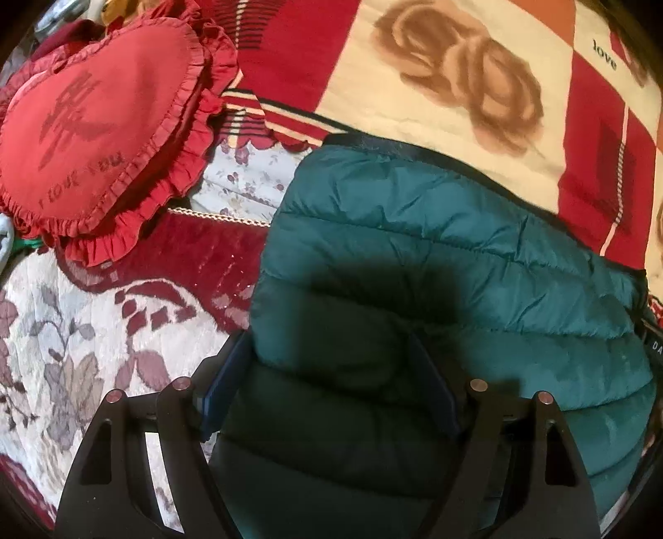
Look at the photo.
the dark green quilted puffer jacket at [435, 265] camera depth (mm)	121
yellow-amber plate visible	No
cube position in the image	Not found
